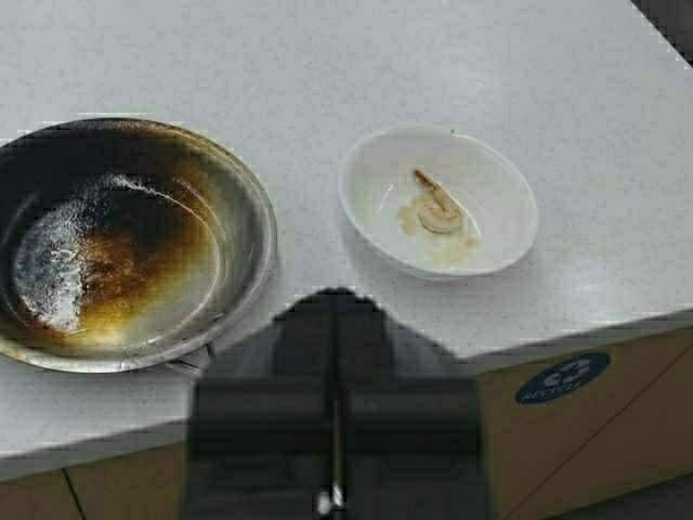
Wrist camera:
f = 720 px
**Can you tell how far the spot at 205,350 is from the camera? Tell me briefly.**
Along the camera's viewing axis, the spot at 205,350 is 0.443 m out.

